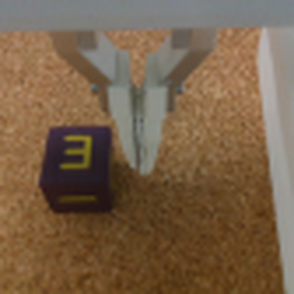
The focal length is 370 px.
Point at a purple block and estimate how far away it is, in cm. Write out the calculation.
Location: (75, 176)
Edge pixels: (75, 127), (75, 211)
Span in pixels = 211 − 127 = 84 px
Physical span ≈ 4.5 cm
Depth = focal length × physical span / span in pixels = 370 × 4.5 / 84 = 19.8 cm
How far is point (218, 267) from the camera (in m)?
0.188
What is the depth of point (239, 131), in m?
0.238
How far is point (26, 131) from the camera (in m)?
0.239
